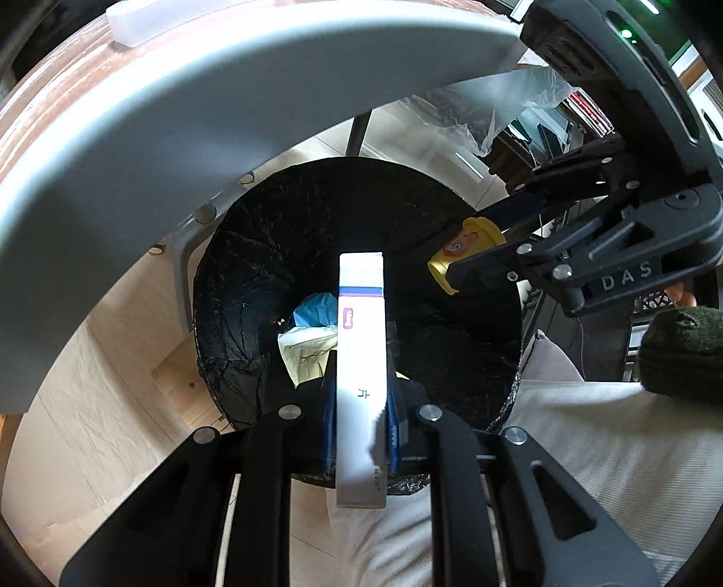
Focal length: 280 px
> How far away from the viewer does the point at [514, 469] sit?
Estimated at 4.9 centimeters.
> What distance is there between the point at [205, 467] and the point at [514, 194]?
Just about 23.0 centimeters.
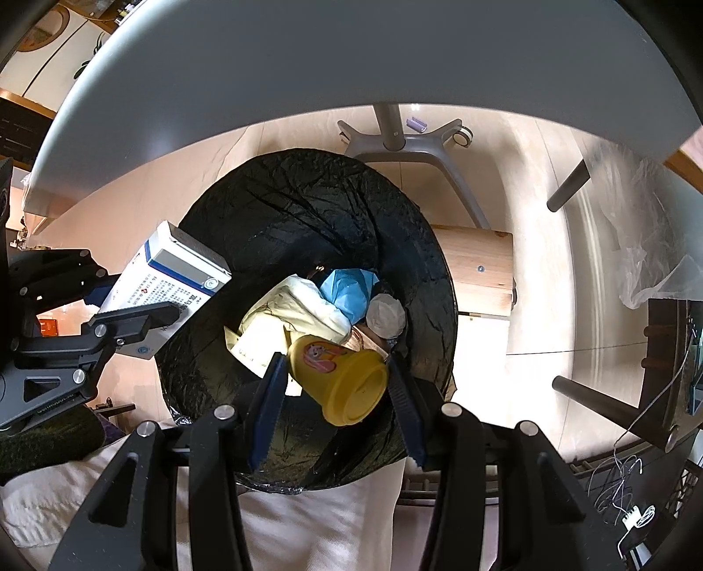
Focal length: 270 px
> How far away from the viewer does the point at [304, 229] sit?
Estimated at 27.9 centimeters.
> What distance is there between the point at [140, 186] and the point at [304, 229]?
Just about 156.6 centimeters.
